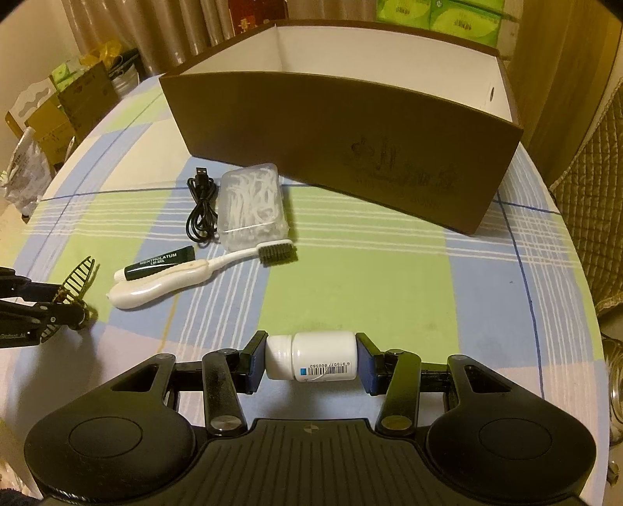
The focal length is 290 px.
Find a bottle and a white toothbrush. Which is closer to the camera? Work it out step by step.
Bottle: pixel (303, 355), depth ≈ 12.0 cm
White toothbrush: pixel (126, 294), depth ≈ 21.1 cm
Comparison: 12.0 < 21.1
Answer: bottle
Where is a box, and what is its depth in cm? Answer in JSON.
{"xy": [403, 118], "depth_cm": 17.5}
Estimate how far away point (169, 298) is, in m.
0.23
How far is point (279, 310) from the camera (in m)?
0.21
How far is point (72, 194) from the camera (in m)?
0.34
